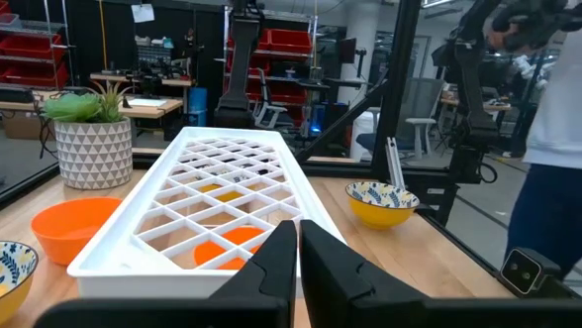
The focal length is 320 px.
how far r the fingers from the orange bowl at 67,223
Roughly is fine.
Approximately 434 millimetres.
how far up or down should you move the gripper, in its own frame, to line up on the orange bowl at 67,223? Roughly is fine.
146 millimetres down.
